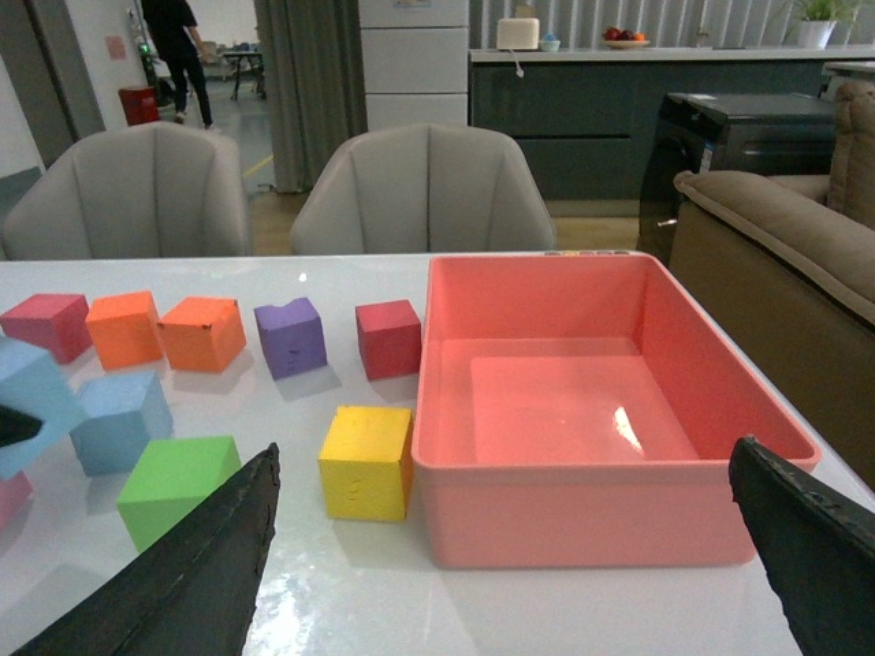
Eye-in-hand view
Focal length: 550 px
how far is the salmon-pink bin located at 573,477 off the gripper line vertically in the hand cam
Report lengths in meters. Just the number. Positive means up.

-0.163

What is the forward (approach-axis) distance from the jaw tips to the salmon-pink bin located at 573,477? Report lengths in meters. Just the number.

0.158

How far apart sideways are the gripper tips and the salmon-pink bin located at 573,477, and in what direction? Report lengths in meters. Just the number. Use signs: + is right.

0.071

